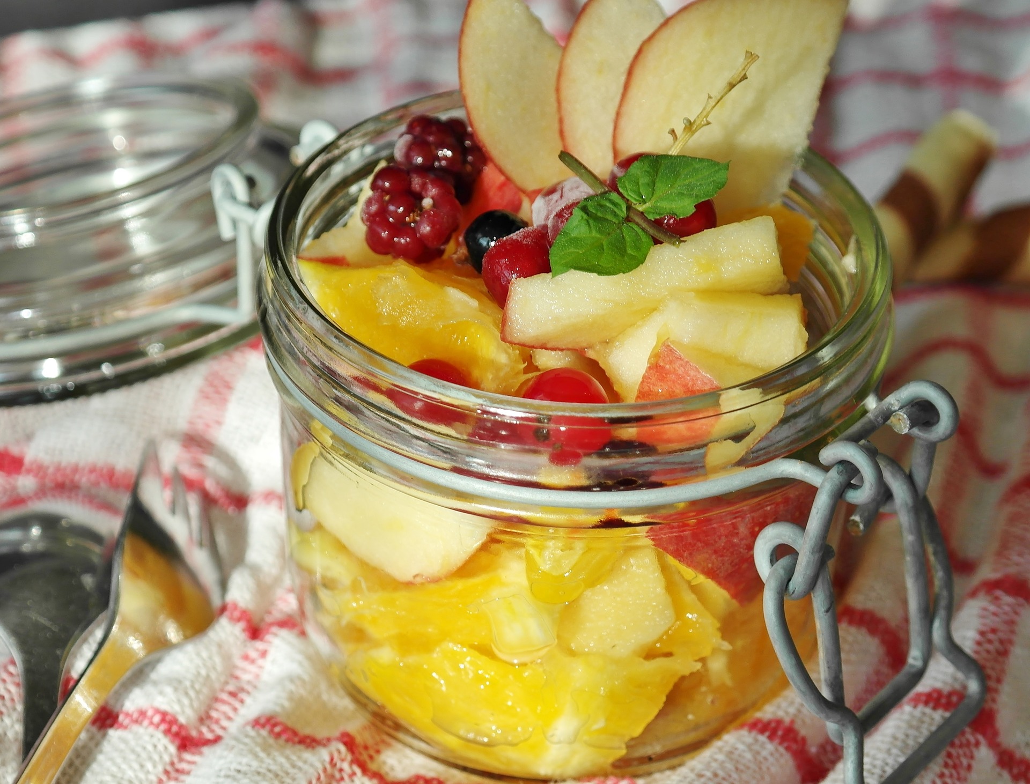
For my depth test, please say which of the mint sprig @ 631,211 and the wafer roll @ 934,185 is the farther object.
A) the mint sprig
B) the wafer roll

B) the wafer roll

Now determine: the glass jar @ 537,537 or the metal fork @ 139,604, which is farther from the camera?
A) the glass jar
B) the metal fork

B) the metal fork

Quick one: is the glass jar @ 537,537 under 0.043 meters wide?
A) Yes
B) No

B) No

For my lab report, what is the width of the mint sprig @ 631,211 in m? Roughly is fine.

0.02 meters

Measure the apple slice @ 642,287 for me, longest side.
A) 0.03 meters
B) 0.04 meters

B) 0.04 meters

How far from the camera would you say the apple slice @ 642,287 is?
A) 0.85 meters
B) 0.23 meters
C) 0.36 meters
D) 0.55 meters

B) 0.23 meters

